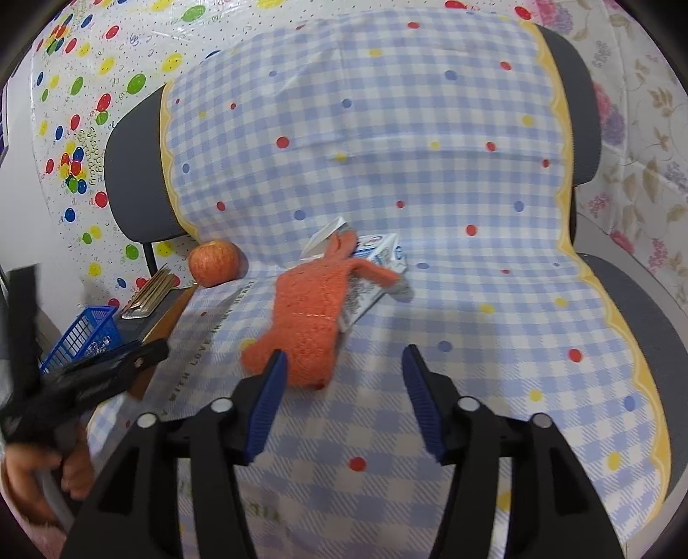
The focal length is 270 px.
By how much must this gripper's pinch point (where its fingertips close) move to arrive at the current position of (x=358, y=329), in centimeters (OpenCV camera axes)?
(1.2, -0.3, 9.4)

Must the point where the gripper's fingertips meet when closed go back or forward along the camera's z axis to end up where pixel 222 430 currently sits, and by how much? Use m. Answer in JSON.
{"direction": "back", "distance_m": 0.066}

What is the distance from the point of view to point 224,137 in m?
0.276

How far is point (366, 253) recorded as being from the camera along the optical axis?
24.0 cm

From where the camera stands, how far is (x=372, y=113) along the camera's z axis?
0.831 feet

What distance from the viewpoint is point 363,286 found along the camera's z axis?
22.1 centimetres

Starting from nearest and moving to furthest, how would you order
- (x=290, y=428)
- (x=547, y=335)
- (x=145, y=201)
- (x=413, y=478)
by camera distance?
(x=413, y=478) < (x=290, y=428) < (x=547, y=335) < (x=145, y=201)

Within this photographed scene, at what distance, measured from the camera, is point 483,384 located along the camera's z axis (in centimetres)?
16.3

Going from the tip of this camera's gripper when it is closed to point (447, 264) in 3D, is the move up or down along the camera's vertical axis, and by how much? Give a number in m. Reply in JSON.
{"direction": "up", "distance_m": 0.067}

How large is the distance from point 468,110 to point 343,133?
0.153 metres

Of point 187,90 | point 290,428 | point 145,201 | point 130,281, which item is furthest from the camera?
point 130,281

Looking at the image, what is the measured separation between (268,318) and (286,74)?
288 millimetres

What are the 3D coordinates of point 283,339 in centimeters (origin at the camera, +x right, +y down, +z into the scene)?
(-4.3, 3.5, 18.6)

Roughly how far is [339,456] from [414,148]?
0.306 m

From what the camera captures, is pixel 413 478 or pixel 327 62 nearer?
pixel 413 478

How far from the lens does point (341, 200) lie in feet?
1.044

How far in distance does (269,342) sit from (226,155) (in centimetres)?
25.5

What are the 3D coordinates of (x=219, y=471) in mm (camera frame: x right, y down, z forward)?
(-29, 43, 47)

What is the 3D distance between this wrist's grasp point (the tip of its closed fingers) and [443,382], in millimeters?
57

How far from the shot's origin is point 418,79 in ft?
0.739

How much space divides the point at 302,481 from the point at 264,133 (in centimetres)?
34.3

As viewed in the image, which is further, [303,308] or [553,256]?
[553,256]

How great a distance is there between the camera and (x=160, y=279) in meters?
0.374

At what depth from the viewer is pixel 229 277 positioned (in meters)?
0.367

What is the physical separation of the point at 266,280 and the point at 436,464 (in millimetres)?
285

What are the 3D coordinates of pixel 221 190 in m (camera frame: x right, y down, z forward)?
(-0.166, -0.136, 0.316)

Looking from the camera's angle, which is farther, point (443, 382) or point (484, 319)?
point (484, 319)
